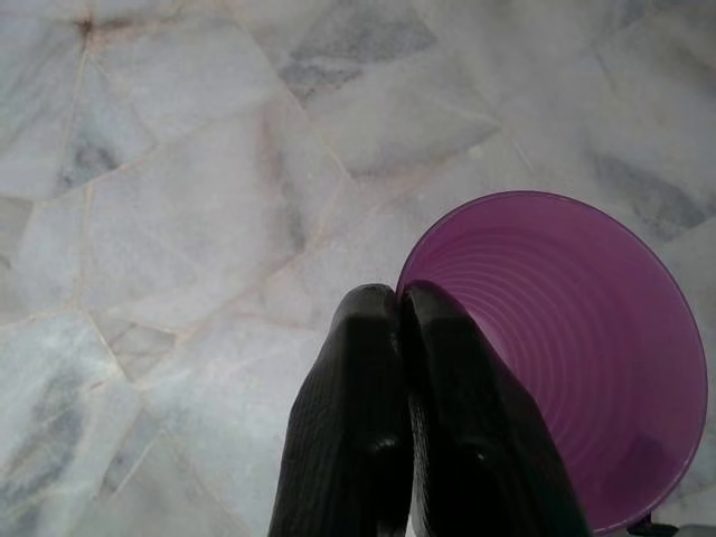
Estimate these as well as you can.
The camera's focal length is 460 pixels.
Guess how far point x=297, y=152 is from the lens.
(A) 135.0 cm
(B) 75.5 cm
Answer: (B) 75.5 cm
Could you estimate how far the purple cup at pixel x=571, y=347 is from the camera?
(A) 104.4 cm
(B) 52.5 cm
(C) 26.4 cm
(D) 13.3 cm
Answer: (D) 13.3 cm
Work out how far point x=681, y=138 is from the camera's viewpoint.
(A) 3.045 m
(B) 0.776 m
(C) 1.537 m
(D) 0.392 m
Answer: (B) 0.776 m
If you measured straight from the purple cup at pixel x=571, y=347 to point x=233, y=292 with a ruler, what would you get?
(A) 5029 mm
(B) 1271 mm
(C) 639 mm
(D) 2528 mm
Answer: (C) 639 mm
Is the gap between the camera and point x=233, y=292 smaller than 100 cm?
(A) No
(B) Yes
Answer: (B) Yes
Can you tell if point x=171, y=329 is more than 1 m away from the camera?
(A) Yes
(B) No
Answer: (B) No
